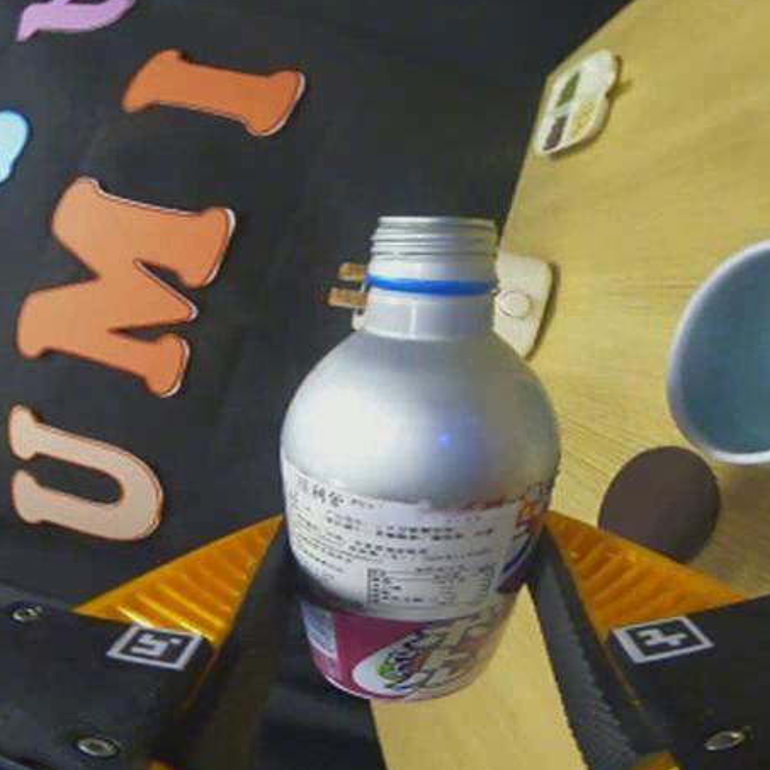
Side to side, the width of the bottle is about 57 millimetres.
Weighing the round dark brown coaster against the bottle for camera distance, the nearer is the bottle.
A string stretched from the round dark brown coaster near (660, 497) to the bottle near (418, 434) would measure 238 millimetres.
